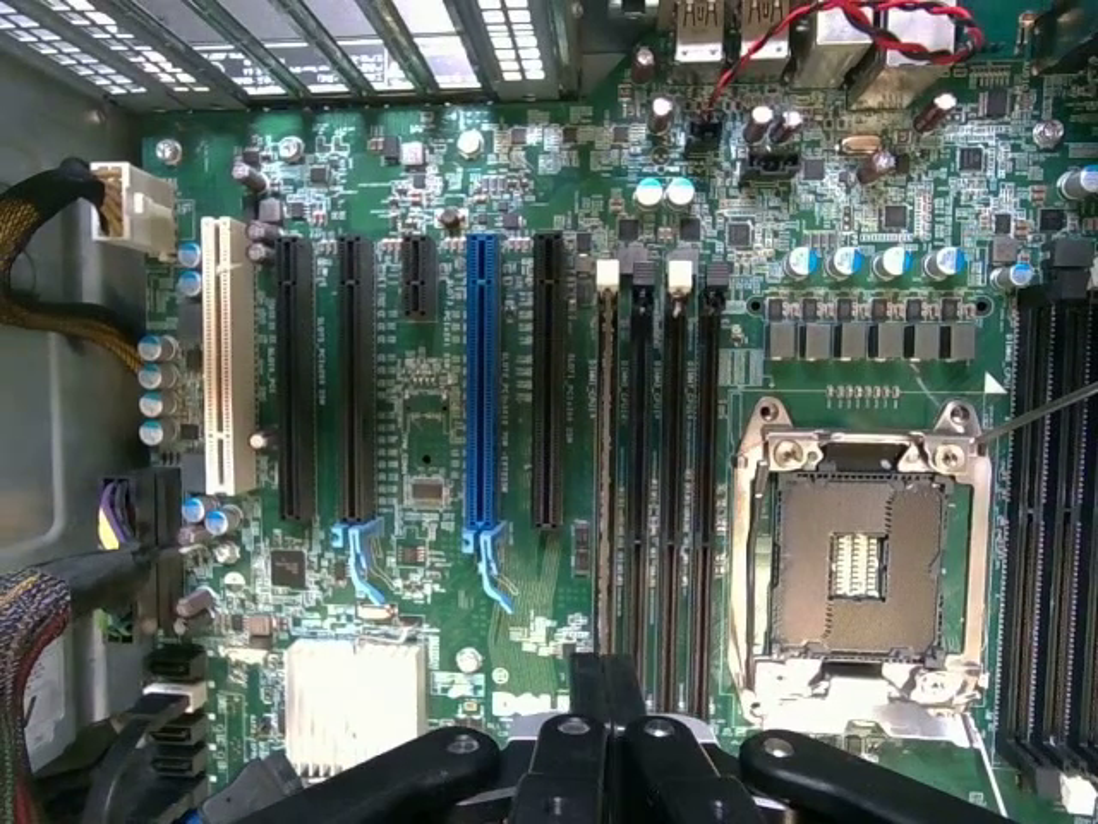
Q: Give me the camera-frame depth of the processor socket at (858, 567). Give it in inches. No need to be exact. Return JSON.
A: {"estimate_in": 8}
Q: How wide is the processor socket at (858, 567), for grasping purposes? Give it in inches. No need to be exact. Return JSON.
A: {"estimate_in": 3}
